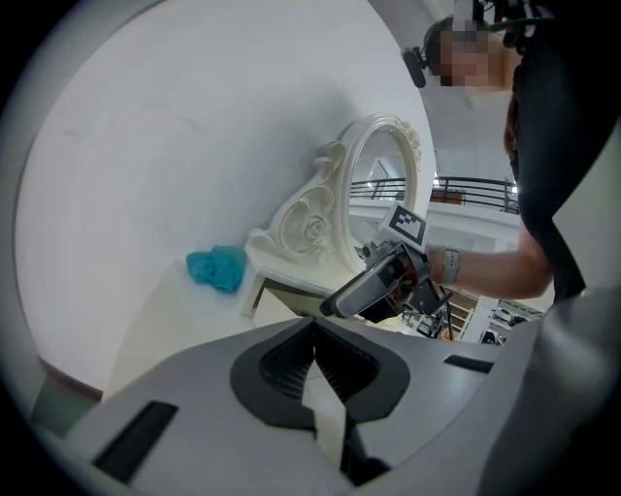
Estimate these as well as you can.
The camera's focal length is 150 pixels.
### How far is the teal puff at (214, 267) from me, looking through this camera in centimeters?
Roughly 22.9 cm from the viewpoint.

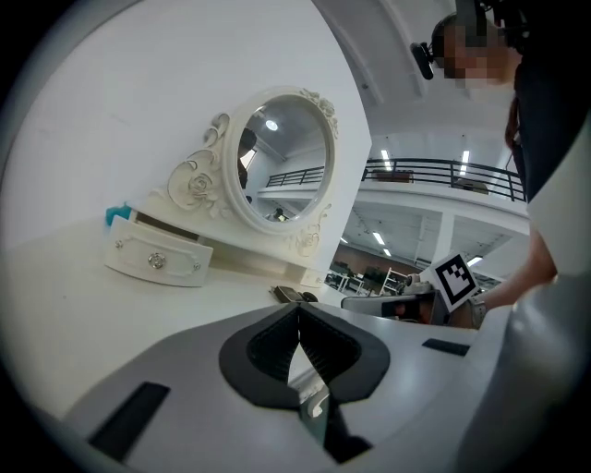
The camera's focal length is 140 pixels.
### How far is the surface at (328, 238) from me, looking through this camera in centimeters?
Roughly 80.5 cm from the viewpoint.

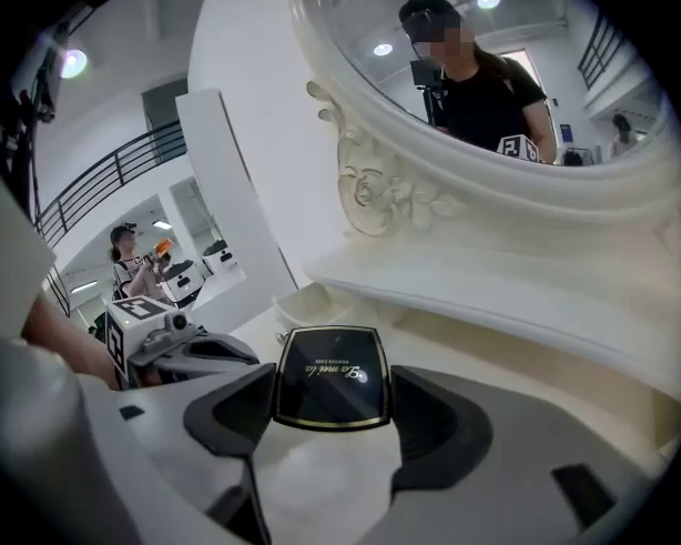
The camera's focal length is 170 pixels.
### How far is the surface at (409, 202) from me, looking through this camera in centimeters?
Roughly 22.1 cm from the viewpoint.

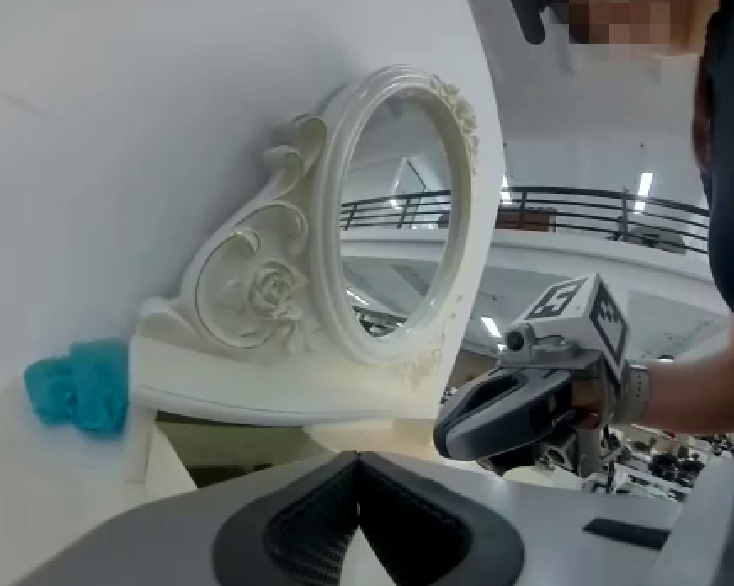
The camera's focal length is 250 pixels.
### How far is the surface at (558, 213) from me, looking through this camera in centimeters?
Roughly 280.1 cm from the viewpoint.

